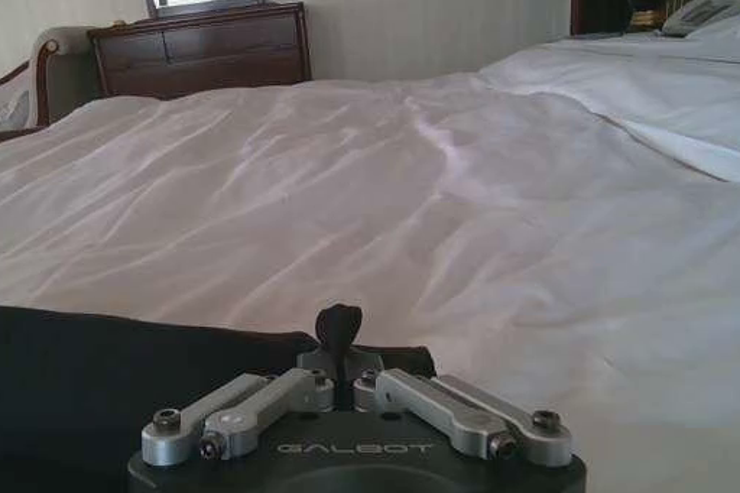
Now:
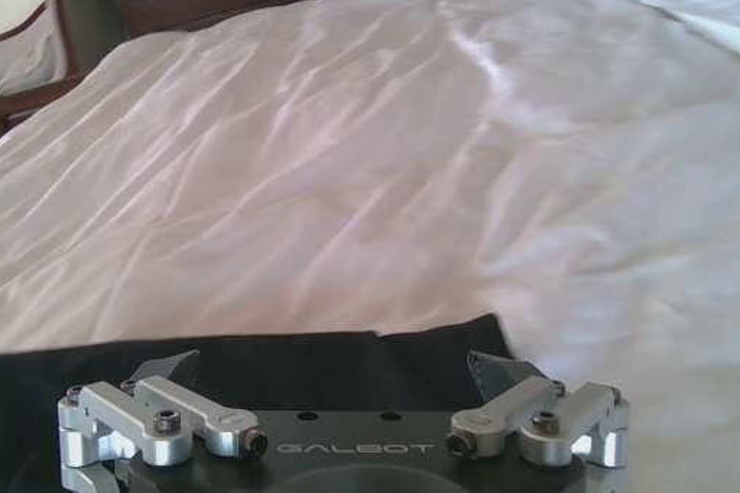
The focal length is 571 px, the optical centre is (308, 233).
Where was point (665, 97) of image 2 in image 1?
[609, 185]
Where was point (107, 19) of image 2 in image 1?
[86, 84]
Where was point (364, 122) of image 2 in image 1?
[320, 181]
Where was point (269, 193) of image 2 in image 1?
[213, 232]
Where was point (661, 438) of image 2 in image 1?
[597, 492]
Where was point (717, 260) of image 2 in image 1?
[657, 324]
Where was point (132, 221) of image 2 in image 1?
[63, 247]
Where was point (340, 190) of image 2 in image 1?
[286, 236]
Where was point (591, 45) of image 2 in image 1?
[543, 139]
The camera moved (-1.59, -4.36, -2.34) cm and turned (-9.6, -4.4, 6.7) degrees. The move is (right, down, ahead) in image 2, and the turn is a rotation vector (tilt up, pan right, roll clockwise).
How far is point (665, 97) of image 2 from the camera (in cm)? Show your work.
Match in image 1: (609, 185)
Lens distortion: small
With the camera's turn undone = (609, 185) rotated by (9.6, 4.4, -6.7) degrees = (665, 41)
Disparity in y = 41 - 97 = -56 px
Pixels from centre = 41 - 233 = -192 px
Depth = (focal length * move down - pixels from centre * move ahead) / disparity = (571 * (-4.36) - (-192) * (-2.34)) / (-56) = (-2489.56 - 449.28) / (-56) = -2938.84 / (-56) = 52.5 cm
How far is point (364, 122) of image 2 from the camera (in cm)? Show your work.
Match in image 1: (320, 181)
Lens distortion: small
With the camera's turn undone = (320, 181) rotated by (9.6, 4.4, -6.7) degrees = (353, 78)
Disparity in y = 78 - 122 = -44 px
Pixels from centre = 78 - 233 = -155 px
Depth = (focal length * move down - pixels from centre * move ahead) / disparity = (571 * (-4.36) - (-155) * (-2.34)) / (-44) = (-2489.56 - 362.7) / (-44) = -2852.26 / (-44) = 64.8 cm
